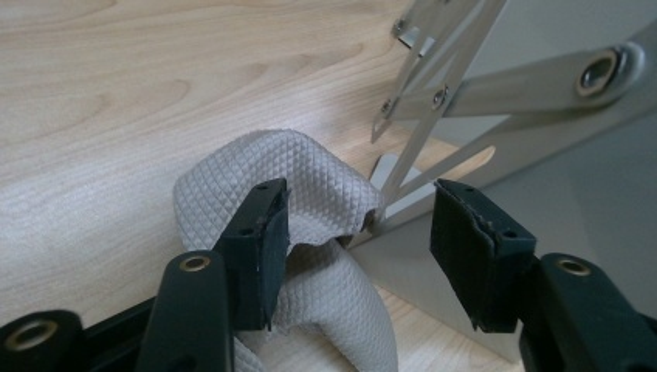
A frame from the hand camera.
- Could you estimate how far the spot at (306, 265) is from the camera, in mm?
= 132
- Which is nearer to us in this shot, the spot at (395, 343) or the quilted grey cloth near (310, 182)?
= quilted grey cloth near (310, 182)
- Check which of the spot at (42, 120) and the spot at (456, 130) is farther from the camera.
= spot at (456, 130)
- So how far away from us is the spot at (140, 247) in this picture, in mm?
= 159
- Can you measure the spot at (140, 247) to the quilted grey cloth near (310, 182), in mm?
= 91
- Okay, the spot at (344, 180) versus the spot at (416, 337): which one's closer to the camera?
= spot at (344, 180)
